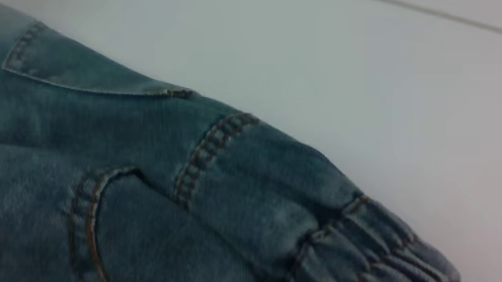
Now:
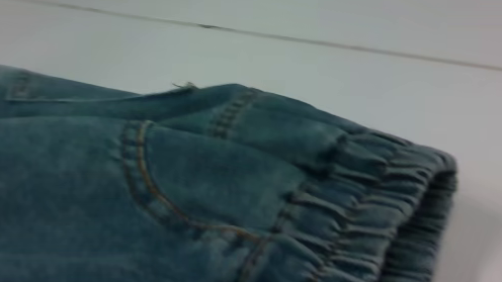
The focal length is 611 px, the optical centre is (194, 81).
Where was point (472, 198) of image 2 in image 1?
out of view
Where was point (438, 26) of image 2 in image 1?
out of view
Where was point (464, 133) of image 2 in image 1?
out of view
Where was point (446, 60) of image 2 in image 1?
out of view
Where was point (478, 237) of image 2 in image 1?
out of view
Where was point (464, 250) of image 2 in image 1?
out of view
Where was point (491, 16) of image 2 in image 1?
out of view
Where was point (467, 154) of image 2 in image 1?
out of view
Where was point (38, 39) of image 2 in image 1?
out of view
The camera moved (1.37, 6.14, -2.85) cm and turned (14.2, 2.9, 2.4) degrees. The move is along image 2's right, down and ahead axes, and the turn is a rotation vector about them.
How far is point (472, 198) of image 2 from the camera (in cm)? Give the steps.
Same point in image 1: out of view, so can't triangulate
Depth ≈ 28.5 cm
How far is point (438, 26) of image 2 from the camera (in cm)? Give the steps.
Same point in image 1: out of view, so can't triangulate
Depth ≈ 43.5 cm
